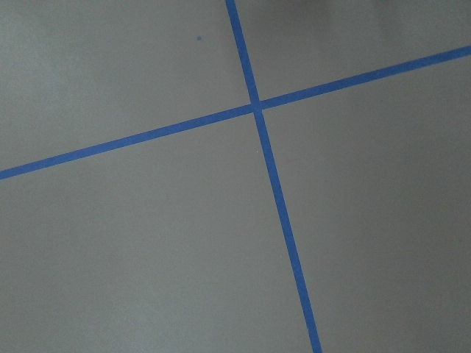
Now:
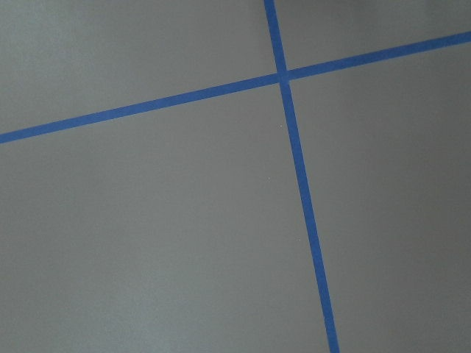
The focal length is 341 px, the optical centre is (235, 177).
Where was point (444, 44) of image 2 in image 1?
[401, 70]
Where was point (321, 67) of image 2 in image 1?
[291, 96]
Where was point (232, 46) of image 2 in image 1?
[209, 82]
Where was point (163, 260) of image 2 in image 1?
[154, 281]
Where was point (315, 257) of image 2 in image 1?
[296, 271]
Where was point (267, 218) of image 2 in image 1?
[249, 237]
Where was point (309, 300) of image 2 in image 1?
[293, 313]
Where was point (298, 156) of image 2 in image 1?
[274, 178]
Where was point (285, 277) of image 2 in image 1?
[269, 292]
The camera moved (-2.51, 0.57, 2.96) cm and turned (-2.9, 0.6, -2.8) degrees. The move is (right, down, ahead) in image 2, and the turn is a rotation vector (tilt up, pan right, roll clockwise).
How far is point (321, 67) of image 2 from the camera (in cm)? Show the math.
Match in image 1: (291, 96)
Lens distortion: small
Corrected for the turn = (291, 96) rotated by (2.9, -0.6, 2.8) degrees = (292, 80)
Shift in x = 292 - 321 = -29 px
Pixels from centre = 292 - 235 = 57 px
Depth = (focal length * move right - pixels from centre * move ahead) / shift = (341 * (-2.51) - 57 * 2.96) / (-29) = (-855.91 - 168.72) / (-29) = -1024.63 / (-29) = 35.3 cm
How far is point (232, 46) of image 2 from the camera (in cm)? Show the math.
Match in image 1: (209, 82)
Lens distortion: small
Corrected for the turn = (209, 82) rotated by (2.9, -0.6, 2.8) degrees = (210, 62)
Shift in x = 210 - 232 = -22 px
Pixels from centre = 210 - 235 = -25 px
Depth = (focal length * move right - pixels from centre * move ahead) / shift = (341 * (-2.51) - (-25) * 2.96) / (-22) = (-855.91 - (-74)) / (-22) = -781.91 / (-22) = 35.5 cm
